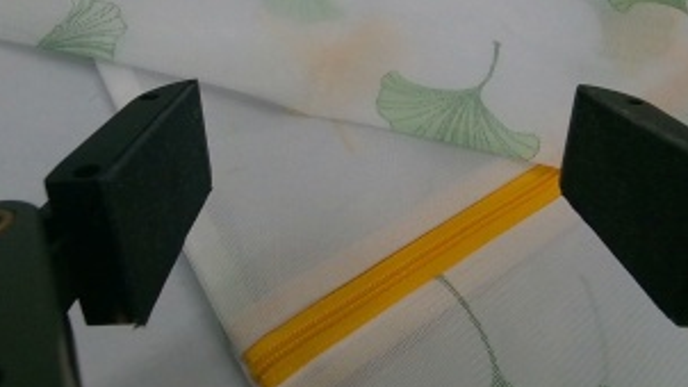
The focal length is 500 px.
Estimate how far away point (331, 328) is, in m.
0.132
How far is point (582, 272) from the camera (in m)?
0.145
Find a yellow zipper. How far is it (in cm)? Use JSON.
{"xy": [345, 310], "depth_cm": 13.5}
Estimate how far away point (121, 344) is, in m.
0.127
